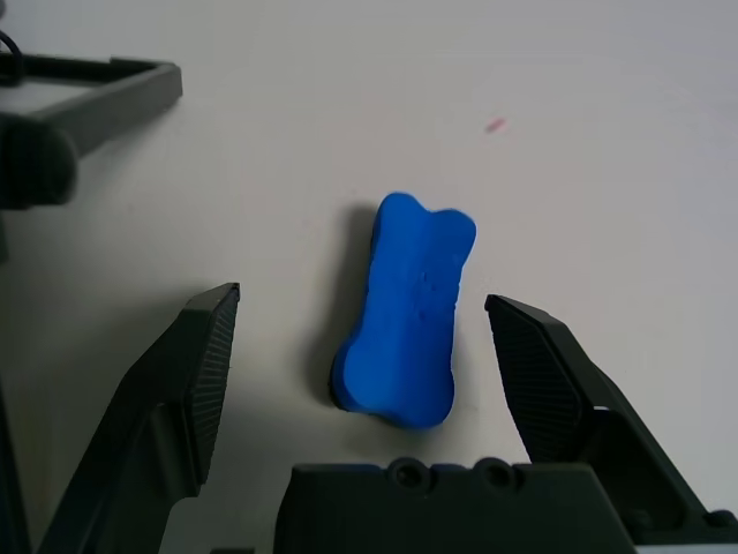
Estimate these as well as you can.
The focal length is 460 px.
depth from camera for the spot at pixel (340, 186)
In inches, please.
Roughly 6.3 in.

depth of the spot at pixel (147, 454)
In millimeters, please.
The camera is 73 mm from the spot at pixel (147, 454).

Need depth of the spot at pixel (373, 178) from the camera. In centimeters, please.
Looks like 16.4 cm.

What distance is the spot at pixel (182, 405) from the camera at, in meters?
Its depth is about 0.077 m.

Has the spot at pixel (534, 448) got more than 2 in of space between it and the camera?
yes

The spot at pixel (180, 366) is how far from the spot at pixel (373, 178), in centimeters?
About 10.3 cm apart.

